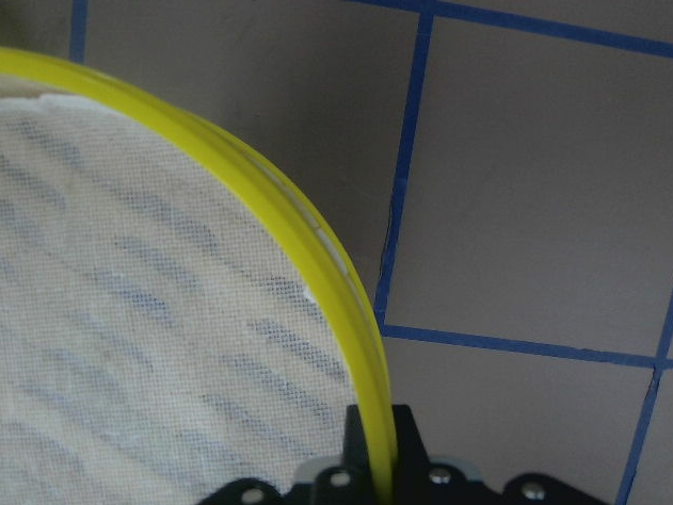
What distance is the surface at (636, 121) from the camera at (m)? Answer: The depth is 0.363 m.
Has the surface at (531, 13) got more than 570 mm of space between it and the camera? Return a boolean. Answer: False
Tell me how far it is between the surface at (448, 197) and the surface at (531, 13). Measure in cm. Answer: Looks like 14.2 cm.
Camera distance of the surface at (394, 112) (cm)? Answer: I'd say 35.7 cm.
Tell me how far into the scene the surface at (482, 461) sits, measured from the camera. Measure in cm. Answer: I'd say 41.5 cm.
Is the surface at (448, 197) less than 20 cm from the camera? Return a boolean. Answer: False
